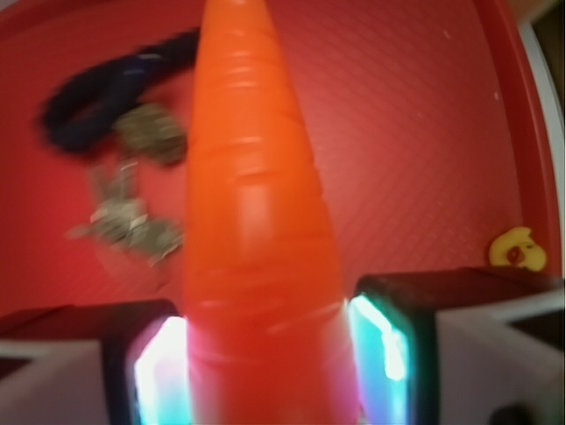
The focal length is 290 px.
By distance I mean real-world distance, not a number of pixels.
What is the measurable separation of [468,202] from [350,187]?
0.076 meters

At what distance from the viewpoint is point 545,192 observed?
6.60 inches

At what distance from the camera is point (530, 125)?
0.554 feet

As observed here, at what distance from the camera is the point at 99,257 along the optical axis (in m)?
0.183

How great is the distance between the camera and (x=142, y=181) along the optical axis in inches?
7.07

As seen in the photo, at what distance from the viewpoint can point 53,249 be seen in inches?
7.22

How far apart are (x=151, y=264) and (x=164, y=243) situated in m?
0.018

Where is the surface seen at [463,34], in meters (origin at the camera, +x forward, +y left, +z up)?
(0.179, -0.130, 0.121)

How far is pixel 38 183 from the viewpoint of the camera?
0.183m

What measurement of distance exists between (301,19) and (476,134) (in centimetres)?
13.5

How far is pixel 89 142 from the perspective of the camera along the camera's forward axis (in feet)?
0.546

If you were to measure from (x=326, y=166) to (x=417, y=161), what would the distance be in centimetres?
5.8

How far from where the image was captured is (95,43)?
0.182 meters

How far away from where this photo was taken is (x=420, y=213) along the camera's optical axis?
0.180 m

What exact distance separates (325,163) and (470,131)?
0.097 metres

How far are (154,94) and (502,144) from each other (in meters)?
0.226

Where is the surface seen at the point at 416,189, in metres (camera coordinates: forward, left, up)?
(0.180, -0.093, 0.017)

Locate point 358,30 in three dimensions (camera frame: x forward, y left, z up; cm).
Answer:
(18.1, -5.8, 12.0)
